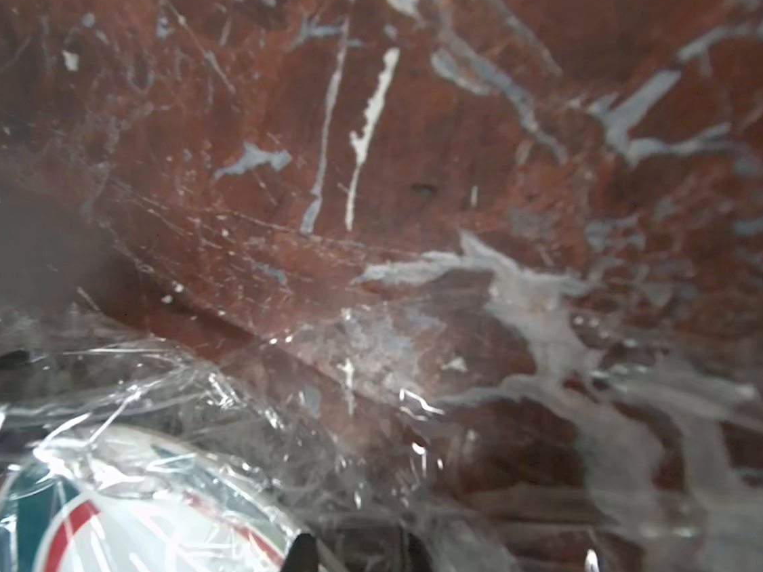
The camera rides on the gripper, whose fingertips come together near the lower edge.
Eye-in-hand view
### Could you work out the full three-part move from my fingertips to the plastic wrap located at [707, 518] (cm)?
The fingertips need to go 5.7 cm to the right, 2.5 cm up and 1.2 cm back.

